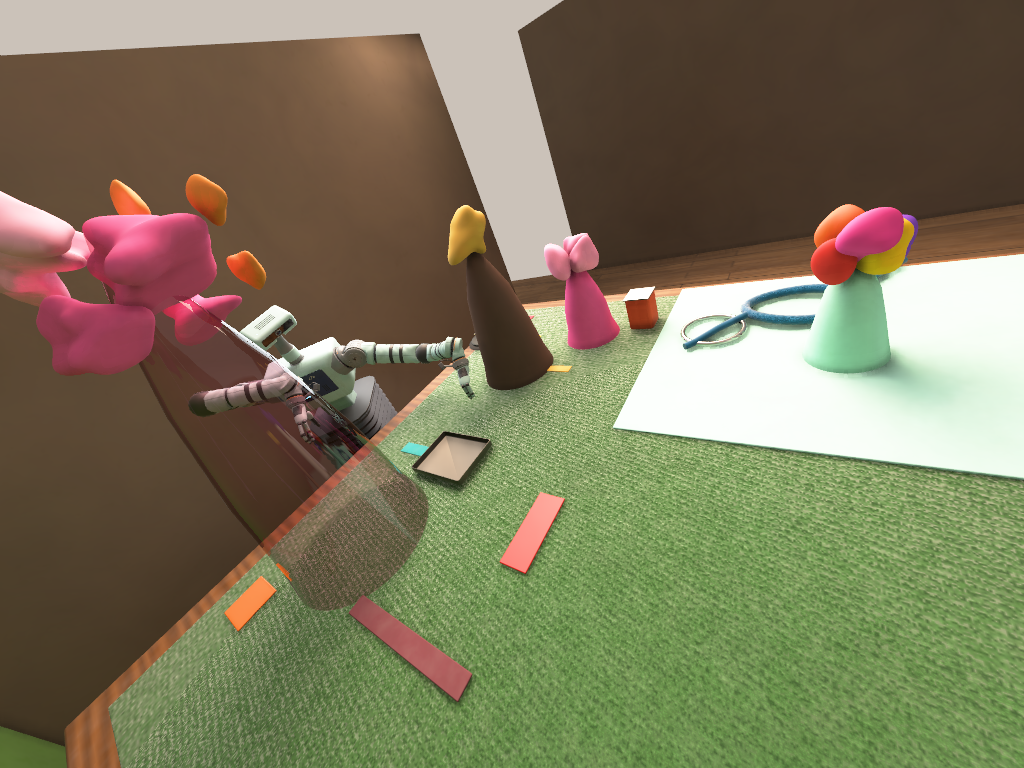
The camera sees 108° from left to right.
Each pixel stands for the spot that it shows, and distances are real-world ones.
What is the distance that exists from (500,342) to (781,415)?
3.075 ft

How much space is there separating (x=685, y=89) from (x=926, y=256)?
2201 millimetres

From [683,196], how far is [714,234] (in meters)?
0.49

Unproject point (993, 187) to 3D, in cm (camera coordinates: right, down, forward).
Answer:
(341.0, -139.1, 263.5)

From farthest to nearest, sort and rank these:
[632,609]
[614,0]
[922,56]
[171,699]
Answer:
[614,0] → [922,56] → [171,699] → [632,609]

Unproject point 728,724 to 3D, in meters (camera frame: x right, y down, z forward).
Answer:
(0.328, 0.515, 0.563)

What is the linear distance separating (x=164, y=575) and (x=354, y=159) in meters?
2.38

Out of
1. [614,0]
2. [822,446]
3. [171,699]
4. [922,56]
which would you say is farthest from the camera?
[614,0]

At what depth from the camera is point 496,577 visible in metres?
0.89

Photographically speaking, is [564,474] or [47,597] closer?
[564,474]

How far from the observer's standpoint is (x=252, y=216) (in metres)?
1.86

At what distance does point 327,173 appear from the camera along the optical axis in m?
2.14

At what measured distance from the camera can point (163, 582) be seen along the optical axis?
1662 millimetres

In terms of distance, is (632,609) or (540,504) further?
(540,504)

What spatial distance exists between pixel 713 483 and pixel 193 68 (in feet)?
8.64

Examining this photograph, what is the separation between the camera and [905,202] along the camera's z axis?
289.9 cm

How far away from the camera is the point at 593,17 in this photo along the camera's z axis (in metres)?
3.17

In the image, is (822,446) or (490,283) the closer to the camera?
(822,446)

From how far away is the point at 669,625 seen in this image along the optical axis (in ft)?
2.27

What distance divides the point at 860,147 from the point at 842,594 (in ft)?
12.25

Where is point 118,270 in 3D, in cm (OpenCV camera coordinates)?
(-62.6, -18.1, 59.2)

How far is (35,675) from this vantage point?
1.39 meters

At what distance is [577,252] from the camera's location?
1.45m
